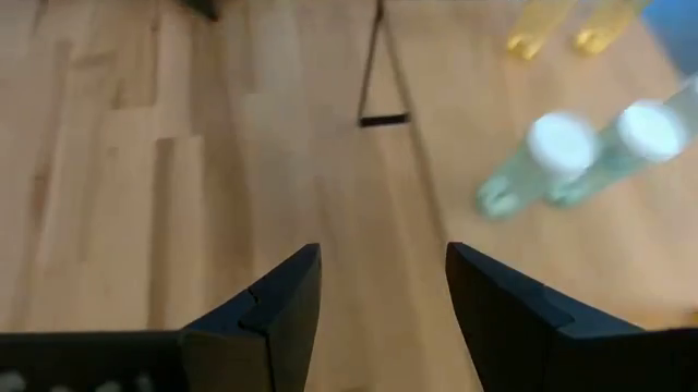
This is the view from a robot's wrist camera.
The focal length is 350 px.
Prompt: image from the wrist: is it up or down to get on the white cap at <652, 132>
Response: Up.

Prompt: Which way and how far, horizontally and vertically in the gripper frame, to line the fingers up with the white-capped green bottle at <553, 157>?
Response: 2.6 inches right and 0.8 inches up.

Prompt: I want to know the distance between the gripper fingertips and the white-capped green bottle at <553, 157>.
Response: 3.2 inches.

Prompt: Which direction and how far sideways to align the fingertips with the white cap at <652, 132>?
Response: 4.3 inches right.

